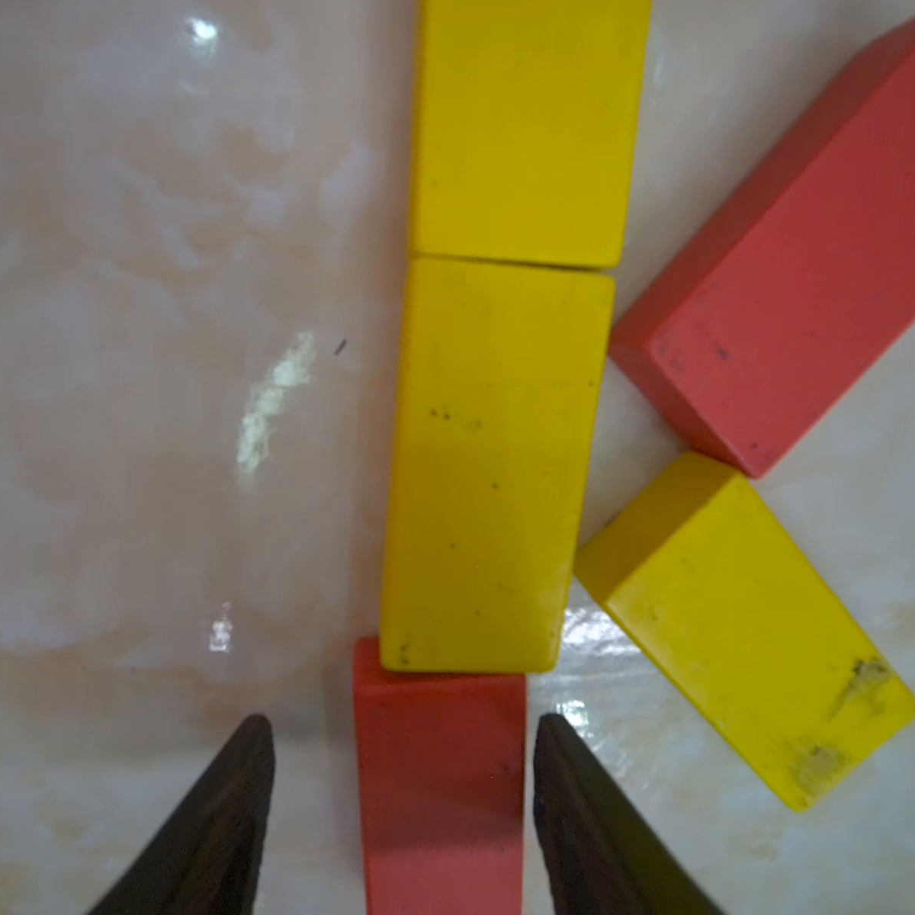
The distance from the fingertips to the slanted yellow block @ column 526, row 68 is 10.2 centimetres.
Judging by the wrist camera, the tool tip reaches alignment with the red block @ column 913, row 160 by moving up.
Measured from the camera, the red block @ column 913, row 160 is 7.3 centimetres away.
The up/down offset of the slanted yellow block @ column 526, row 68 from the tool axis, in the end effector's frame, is 9.9 centimetres up.
